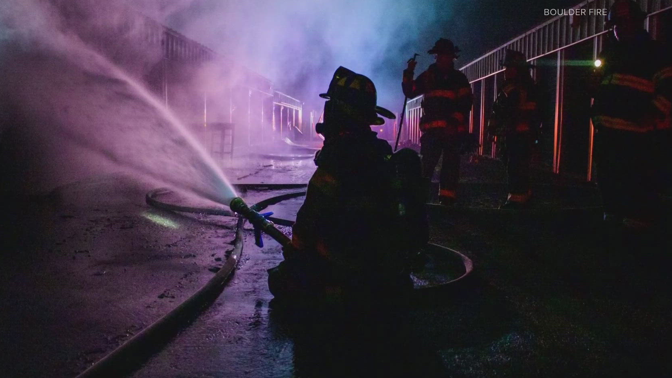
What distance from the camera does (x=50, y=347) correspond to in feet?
7.94

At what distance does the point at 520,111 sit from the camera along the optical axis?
6.76m

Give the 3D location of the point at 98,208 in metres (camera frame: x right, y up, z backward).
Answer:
(-3.07, -0.26, -6.69)

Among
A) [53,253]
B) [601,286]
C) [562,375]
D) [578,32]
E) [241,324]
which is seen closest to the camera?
[562,375]

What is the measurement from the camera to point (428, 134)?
22.6 feet

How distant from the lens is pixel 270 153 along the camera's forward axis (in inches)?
906

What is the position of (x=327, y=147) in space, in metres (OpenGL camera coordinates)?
(-0.04, 0.20, -2.56)

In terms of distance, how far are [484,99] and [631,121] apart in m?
14.2

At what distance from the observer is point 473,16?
18.7 m

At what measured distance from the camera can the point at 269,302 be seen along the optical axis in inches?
126

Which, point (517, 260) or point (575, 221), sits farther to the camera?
point (575, 221)

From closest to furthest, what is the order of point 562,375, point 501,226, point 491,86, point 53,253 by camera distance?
point 562,375, point 53,253, point 501,226, point 491,86

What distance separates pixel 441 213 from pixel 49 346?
5.02m

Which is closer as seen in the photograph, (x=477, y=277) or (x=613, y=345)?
(x=613, y=345)

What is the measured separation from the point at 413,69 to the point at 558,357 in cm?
476

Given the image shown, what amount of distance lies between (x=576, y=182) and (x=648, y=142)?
5.90 m

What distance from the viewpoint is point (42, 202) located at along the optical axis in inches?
288

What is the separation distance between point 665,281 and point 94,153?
9.11 m

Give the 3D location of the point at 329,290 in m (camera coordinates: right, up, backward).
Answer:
(-0.03, -0.51, -2.59)

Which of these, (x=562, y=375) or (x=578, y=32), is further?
(x=578, y=32)

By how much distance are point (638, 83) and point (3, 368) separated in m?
5.34

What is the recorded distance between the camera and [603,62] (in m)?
5.26

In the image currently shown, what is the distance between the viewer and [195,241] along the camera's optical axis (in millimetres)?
4927
